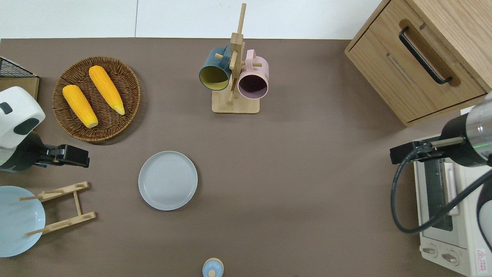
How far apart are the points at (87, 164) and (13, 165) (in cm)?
13.7
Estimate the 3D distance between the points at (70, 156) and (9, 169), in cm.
8.2
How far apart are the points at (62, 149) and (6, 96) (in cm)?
11.3
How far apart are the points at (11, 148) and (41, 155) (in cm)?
6.5
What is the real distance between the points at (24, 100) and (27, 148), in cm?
8.0
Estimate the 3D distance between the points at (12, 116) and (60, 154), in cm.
10.4
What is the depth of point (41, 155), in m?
0.447
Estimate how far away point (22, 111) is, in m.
0.378
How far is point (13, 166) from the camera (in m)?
0.412
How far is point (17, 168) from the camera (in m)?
0.423
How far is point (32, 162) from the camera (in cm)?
43.6
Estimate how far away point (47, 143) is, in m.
0.479
